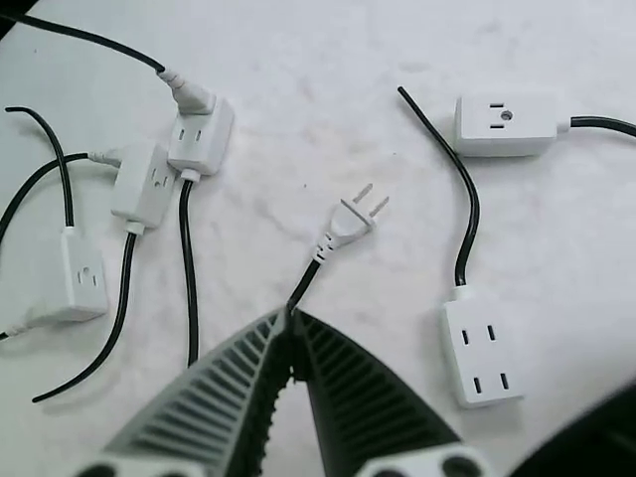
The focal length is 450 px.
* **depth reading for the three-hole socket at pixel (502, 119) (centimetres):** 22.9
* **the white double outlet at pixel (482, 350) range from camera (centimetres):** 20.7
* **the loose white two-prong plug at pixel (355, 213) depth (centimetres):** 24.6
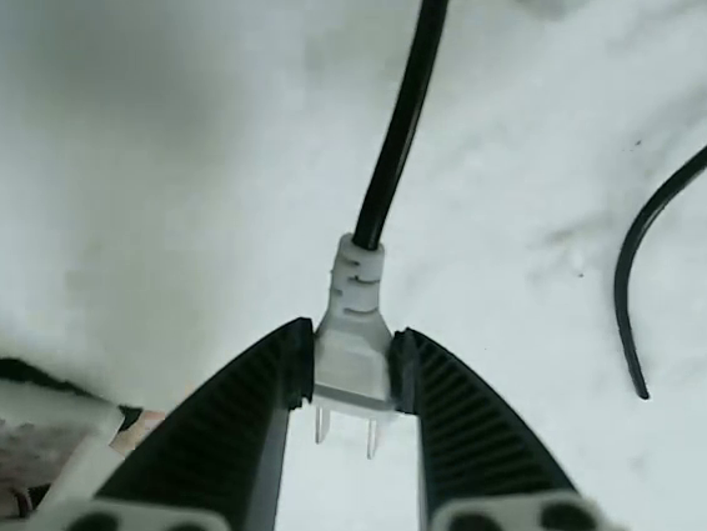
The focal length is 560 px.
* **depth reading for the white two-prong plug at pixel (354, 346) (centimetres):** 12.5
* **the spot at (482, 228) range from camera (centimetres):** 18.5
* **the spot at (138, 322) depth (centimetres):** 20.7
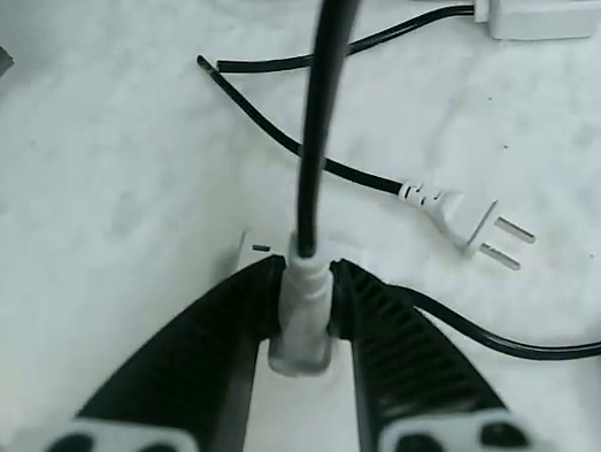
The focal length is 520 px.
* **depth reading for the spot at (441, 186) (centimetres):** 21.0
* **the spot at (220, 207) range from camera (centimetres):** 22.3
* **the spot at (523, 209) depth (centimetres):** 19.9
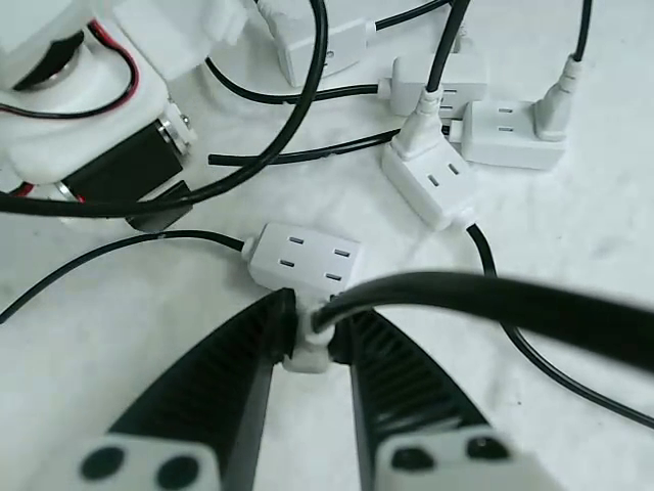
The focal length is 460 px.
* **depth reading for the spot at (518, 145) (centimetres):** 22.5
* **the spot at (115, 228) range from camera (centimetres):** 23.4
* **the spot at (126, 312) depth (centimetres):** 21.5
